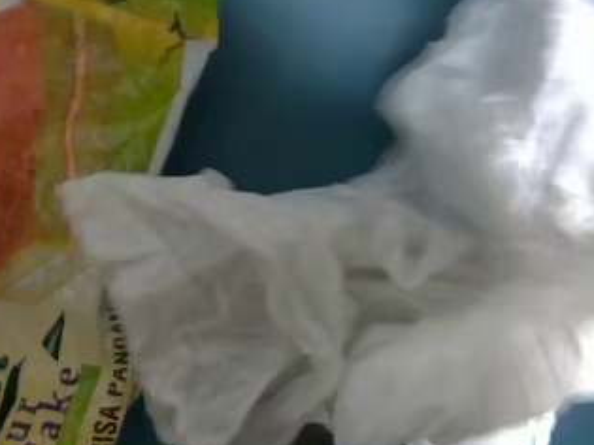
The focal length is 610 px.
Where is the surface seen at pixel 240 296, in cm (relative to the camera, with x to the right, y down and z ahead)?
(-0.9, 1.2, 9.7)

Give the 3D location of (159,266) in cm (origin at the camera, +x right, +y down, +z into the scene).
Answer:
(-2.1, 0.7, 9.7)

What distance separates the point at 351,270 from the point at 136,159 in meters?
0.040

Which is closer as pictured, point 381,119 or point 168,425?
point 168,425

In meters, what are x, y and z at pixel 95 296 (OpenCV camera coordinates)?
(-0.032, 0.012, 0.099)

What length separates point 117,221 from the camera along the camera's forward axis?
0.097 meters

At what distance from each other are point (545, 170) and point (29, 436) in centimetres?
9.0

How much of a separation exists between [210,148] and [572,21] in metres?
0.068

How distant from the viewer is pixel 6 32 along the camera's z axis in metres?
0.101

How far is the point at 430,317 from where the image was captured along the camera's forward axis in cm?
9.3

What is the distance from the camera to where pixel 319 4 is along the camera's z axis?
114 millimetres

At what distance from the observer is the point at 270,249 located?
97mm

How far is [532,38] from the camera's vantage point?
0.315 feet

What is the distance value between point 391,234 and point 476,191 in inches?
0.60

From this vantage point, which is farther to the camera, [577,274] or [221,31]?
[221,31]

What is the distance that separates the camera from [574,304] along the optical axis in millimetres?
88

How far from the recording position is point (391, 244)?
0.322 feet

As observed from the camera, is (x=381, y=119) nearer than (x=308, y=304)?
No

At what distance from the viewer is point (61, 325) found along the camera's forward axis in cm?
9.8

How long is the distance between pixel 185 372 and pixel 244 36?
6.2 cm

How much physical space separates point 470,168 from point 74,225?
0.206 ft
